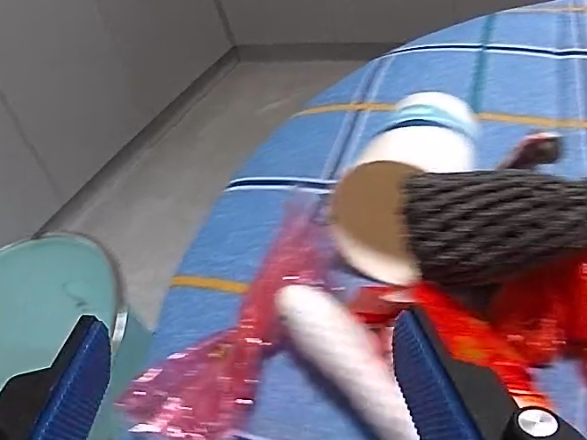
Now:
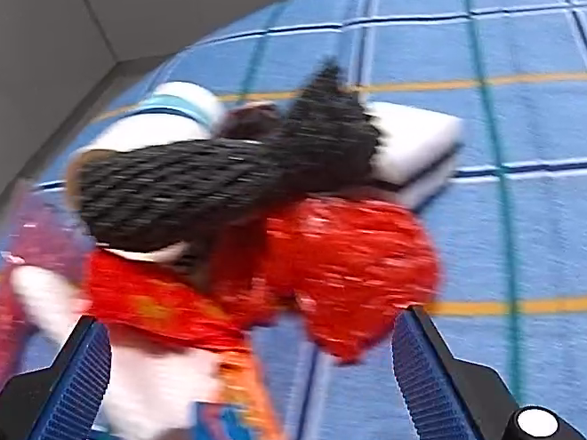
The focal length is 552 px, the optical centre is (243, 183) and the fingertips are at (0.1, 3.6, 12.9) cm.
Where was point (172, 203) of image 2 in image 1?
[521, 240]
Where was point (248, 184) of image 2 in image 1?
out of view
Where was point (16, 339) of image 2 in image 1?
[258, 362]
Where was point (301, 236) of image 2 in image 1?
out of view
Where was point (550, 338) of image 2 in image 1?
out of view
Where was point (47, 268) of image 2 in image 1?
[315, 287]
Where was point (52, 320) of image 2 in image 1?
[339, 352]
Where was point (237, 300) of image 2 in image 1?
[523, 339]
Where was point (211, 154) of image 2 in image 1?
[549, 191]
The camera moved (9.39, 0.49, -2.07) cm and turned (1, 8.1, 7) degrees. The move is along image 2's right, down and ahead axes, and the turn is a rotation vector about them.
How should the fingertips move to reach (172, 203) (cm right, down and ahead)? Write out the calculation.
In image 1: (521, 240)
Lens distortion: too large to triangulate
Depth ≈ 19.7 cm
Right of the camera = (x - centre x) × depth / focal length = (172 - 243) × 19.7 / 552 = -2.5 cm
Down from the camera = (y - centre y) × depth / focal length = (203 - 183) × 19.7 / 552 = 0.7 cm
Offset = (right, down, depth) - fingertips = (-2.5, 0.7, 19.7) - (0.1, 3.6, 12.9) = (-2.6, -2.9, 6.8) cm
Between the fingers? no
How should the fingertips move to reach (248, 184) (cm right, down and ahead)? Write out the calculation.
In image 1: out of view, so can't triangulate
Depth ≈ 19.9 cm
Right of the camera = (x - centre x) × depth / focal length = (248 - 243) × 19.9 / 552 = 0.2 cm
Down from the camera = (y - centre y) × depth / focal length = (184 - 183) × 19.9 / 552 = 0.0 cm
Offset = (right, down, depth) - fingertips = (0.2, 0.0, 19.9) - (0.1, 3.6, 12.9) = (0.1, -3.6, 7.0) cm
Between the fingers? no
